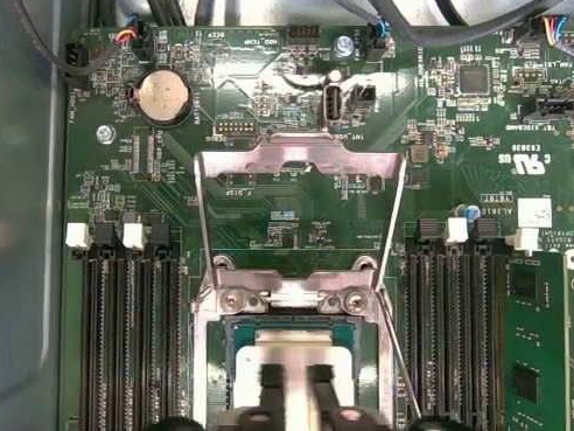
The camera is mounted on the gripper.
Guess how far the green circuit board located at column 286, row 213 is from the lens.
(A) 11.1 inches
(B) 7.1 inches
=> B
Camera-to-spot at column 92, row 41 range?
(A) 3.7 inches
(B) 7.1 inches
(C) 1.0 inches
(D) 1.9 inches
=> B
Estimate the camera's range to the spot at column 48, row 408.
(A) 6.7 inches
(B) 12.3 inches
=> A
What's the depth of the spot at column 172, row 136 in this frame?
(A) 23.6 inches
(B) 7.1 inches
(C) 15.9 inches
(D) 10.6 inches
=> B
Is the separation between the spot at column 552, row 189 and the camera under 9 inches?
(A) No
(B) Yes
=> B
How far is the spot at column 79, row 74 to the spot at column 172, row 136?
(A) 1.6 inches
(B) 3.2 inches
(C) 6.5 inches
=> A
